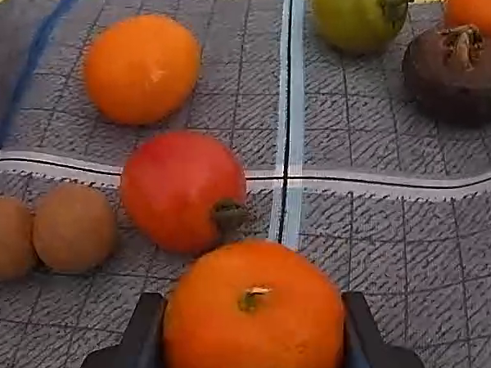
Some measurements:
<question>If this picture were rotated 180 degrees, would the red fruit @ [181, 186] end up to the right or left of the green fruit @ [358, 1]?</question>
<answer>Right.</answer>
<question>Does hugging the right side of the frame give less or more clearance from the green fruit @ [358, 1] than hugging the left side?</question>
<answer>Less.</answer>
